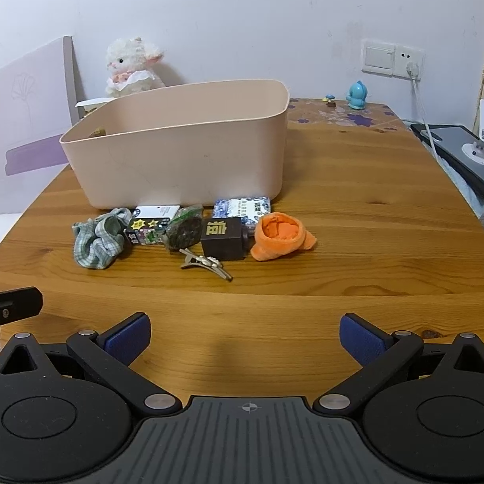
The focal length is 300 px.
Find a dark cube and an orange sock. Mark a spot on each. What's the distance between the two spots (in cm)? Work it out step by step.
Dark cube: pixel (223, 236), depth ≈ 26.9 cm
Orange sock: pixel (281, 234), depth ≈ 29.1 cm
Gap in the image plane ≈ 5.5 cm
Depth gap = 29.1 - 26.9 = 2.2 cm
Total distance = sqrt(gap in the image plane^2 + depth gap^2) = sqrt(5.5^2 + 2.2^2) = 5.9 cm
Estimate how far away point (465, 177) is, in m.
0.487
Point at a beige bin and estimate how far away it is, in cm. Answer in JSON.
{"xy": [192, 143], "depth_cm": 27.6}
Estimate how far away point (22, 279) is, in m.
0.284
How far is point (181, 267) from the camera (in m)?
0.278
